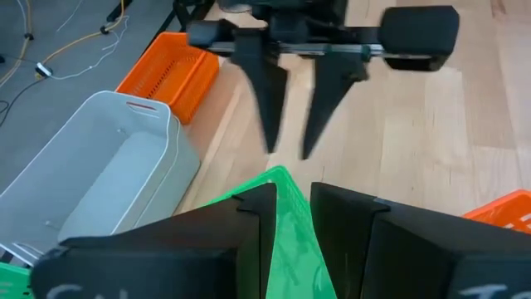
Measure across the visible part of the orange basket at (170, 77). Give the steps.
Real size ≈ 13.0 cm
Edge pixels: (141, 56), (205, 93)
Apparent size = √((205 - 141)² + (93 - 56)²) = 74 px
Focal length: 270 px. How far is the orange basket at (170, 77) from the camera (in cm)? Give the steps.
Distance from the camera = focal length × real size / apparent size = 270 × 13.0 / 74 = 47.4 cm
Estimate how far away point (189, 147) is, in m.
0.370
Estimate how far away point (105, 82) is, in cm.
179.4
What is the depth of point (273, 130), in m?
0.207
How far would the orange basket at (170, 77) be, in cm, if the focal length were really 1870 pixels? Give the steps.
Distance from the camera = focal length × real size / apparent size = 1870 × 13.0 / 74 = 328.5 cm
